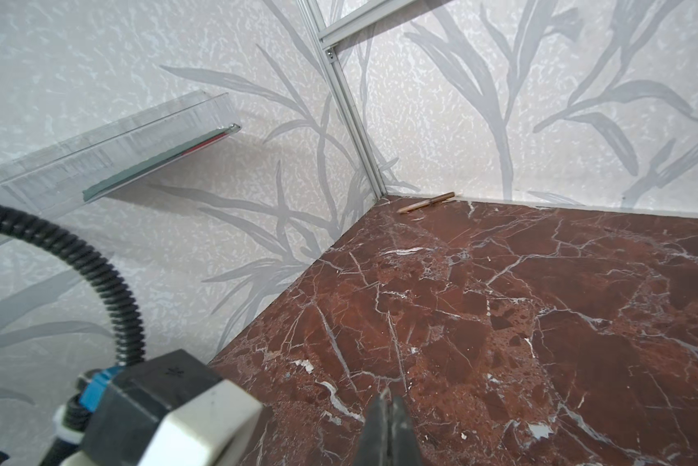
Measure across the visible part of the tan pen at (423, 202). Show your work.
True span ~ 15.0 cm
Edges: (397, 211), (454, 193)
Span in pixels = sqrt((454 - 397)**2 + (211 - 193)**2) = 60 px
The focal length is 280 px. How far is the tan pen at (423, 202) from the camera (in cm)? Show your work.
Distance = focal length * true span / span in pixels = 280 * 15.0 / 60 = 70.0 cm
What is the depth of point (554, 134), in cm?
49.0
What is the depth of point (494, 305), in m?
0.416
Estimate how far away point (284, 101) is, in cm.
64.4
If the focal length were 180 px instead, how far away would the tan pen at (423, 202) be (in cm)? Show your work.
Distance = focal length * true span / span in pixels = 180 * 15.0 / 60 = 45.0 cm
